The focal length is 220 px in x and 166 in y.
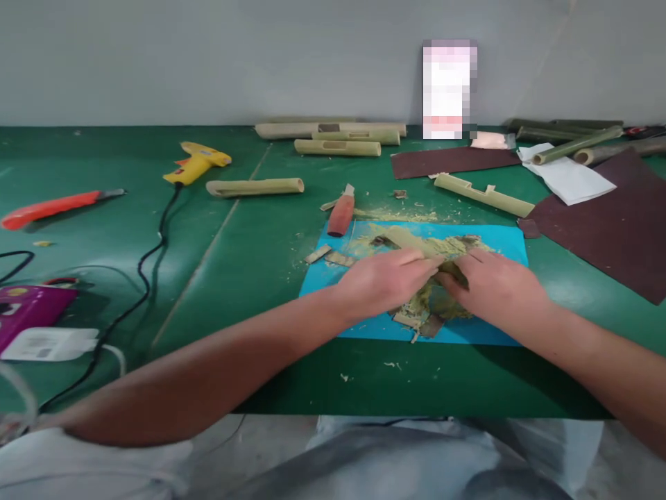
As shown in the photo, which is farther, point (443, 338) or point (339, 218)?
point (339, 218)

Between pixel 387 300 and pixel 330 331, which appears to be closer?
pixel 387 300

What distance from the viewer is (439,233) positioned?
0.292 metres

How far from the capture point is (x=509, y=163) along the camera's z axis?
0.312 meters

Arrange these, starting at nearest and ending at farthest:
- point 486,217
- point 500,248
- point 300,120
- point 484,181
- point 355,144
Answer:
point 500,248 → point 486,217 → point 484,181 → point 355,144 → point 300,120

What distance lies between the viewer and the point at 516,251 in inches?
9.36

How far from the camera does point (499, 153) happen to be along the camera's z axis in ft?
1.087

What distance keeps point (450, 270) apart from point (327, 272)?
0.166 meters

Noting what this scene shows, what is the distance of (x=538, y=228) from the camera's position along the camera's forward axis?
0.800ft

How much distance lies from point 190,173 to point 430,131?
434mm

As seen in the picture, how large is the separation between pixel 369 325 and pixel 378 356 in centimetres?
4.5

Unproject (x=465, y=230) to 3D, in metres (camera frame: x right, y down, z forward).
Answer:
(0.183, -0.037, 0.277)

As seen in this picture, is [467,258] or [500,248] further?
[500,248]

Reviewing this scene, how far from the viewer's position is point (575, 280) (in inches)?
7.65

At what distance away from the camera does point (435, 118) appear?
1.269 ft

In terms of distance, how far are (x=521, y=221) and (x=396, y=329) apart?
27.0 centimetres

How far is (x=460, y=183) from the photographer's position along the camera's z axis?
29.8 centimetres

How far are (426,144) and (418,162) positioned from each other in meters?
0.068

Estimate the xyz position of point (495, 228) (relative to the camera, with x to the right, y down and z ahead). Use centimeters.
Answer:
(22.6, -4.2, 26.3)

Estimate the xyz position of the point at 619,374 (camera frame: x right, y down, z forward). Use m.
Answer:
(0.224, 0.139, 0.111)

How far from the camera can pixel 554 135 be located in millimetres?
293

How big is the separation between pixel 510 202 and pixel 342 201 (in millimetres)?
255

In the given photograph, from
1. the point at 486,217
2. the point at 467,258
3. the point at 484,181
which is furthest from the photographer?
the point at 484,181
